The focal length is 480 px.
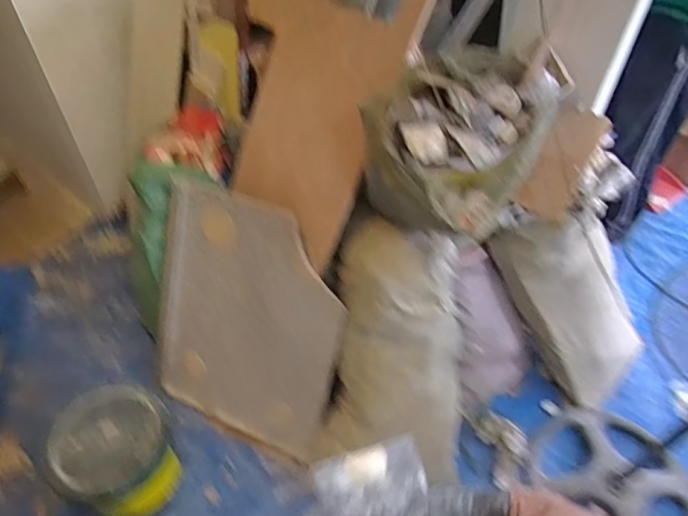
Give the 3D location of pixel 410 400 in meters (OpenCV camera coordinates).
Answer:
(0.180, 0.386, 1.307)

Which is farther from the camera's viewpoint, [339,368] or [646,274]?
[646,274]

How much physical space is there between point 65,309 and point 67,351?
0.173 meters

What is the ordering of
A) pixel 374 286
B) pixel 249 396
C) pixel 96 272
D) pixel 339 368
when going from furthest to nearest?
pixel 96 272, pixel 249 396, pixel 339 368, pixel 374 286

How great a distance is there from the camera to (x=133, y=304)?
1.902 meters

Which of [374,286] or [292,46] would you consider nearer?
[374,286]

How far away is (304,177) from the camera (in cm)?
136.7

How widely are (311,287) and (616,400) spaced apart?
1165mm

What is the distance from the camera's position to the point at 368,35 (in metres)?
1.268

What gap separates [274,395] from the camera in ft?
5.002

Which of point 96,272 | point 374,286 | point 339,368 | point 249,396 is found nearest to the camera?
point 374,286

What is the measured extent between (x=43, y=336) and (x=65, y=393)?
269 millimetres

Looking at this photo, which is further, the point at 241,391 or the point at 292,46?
the point at 241,391

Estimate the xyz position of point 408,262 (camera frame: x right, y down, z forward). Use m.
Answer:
(0.166, 0.012, 1.240)

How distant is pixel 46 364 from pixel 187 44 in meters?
1.257

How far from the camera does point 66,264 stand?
81.60 inches

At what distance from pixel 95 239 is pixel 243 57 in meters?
1.158

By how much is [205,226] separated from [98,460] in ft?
2.212

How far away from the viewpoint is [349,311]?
134.4 centimetres

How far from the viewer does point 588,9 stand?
1348mm

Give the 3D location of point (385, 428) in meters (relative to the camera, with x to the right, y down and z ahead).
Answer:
(0.113, 0.463, 1.310)

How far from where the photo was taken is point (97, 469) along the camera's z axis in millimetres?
1216

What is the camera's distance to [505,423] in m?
1.536
